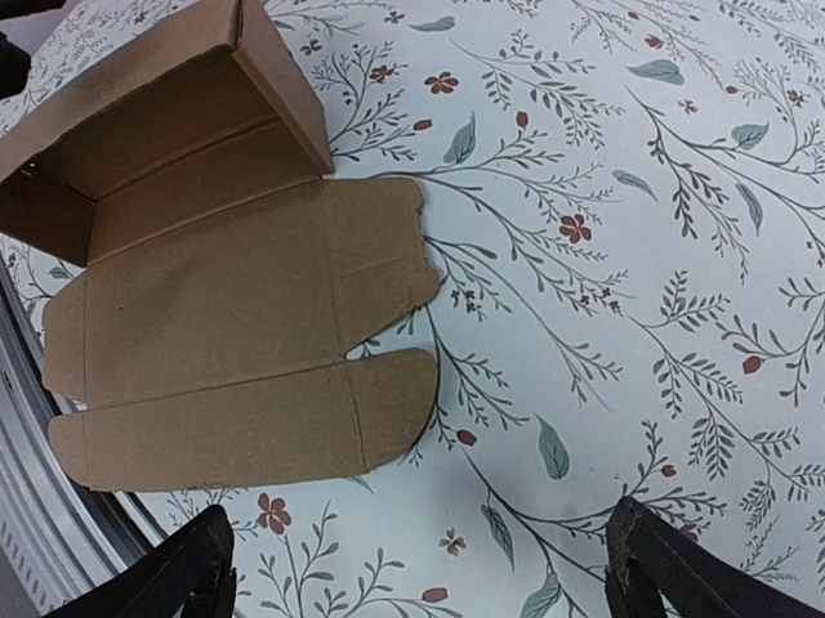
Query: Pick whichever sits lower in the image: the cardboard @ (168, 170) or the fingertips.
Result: the fingertips
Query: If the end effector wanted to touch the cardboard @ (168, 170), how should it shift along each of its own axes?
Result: 15.1 centimeters left, 6.5 centimeters up, 18.4 centimeters forward
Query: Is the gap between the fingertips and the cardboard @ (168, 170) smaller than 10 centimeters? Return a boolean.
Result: false
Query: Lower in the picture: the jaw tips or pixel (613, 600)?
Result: pixel (613, 600)
